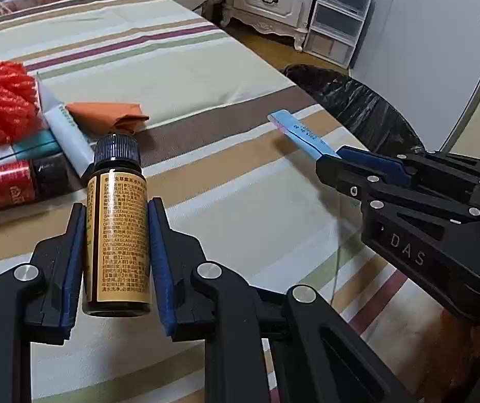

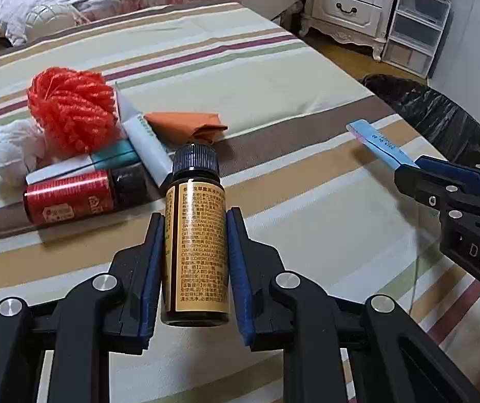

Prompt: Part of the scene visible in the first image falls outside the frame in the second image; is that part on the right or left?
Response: right

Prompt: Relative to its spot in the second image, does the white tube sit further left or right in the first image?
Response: left

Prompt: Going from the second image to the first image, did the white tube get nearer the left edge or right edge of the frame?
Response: left edge

